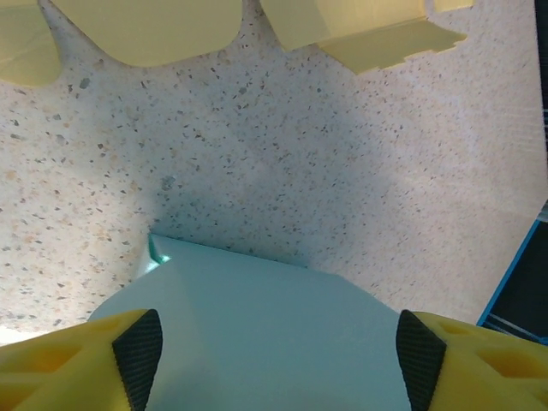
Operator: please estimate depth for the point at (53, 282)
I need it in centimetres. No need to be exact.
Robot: 17
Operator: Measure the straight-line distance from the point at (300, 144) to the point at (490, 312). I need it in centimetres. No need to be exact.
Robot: 66
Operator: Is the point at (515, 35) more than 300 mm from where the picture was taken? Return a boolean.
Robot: true
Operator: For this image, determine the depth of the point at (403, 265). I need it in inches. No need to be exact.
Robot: 15
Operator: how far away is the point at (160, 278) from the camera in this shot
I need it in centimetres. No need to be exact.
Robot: 17
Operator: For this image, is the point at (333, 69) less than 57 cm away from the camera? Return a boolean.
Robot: true
